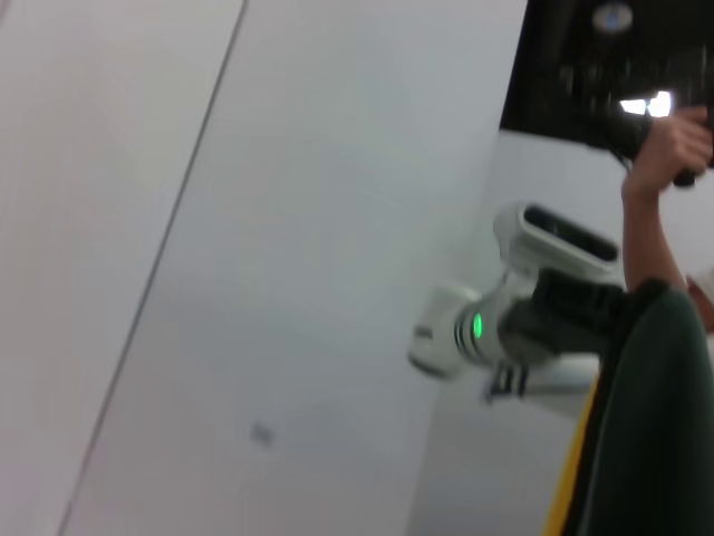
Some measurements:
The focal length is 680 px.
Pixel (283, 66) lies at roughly 94.3 cm from the camera.
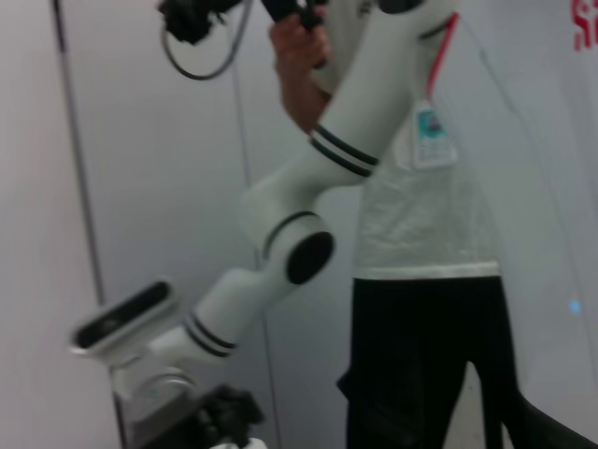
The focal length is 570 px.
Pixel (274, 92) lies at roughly 142.7 cm from the camera.
